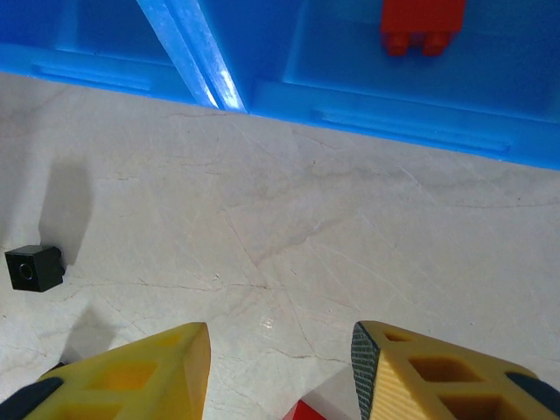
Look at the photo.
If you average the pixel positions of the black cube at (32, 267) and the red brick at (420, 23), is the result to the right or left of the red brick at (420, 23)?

left

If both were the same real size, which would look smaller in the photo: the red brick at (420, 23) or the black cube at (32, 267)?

the black cube

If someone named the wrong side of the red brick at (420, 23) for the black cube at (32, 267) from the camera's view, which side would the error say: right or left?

right

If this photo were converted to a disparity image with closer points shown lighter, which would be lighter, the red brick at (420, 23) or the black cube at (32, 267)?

the red brick

